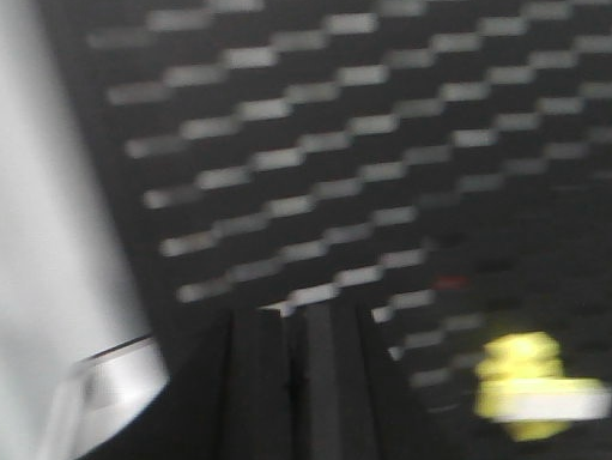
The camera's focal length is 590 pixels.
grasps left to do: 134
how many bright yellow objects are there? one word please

one

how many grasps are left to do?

134 grasps

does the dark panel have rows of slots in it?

yes, lots of rows

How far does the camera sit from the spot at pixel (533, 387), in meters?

It's 0.212 m away.

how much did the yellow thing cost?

can't tell from a photo

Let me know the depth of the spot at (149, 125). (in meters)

0.177 m from the camera.

